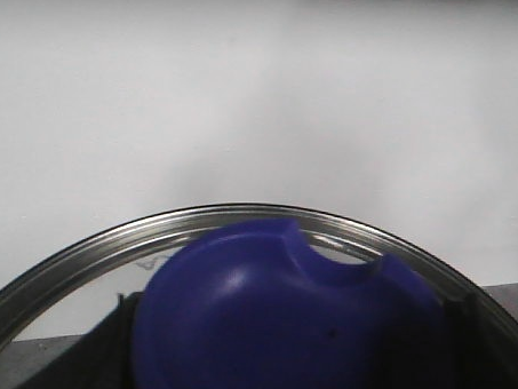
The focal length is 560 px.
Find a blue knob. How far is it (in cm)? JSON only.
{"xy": [284, 358], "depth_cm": 9.8}
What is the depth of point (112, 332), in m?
0.09
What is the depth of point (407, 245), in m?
0.20
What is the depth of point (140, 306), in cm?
9.7
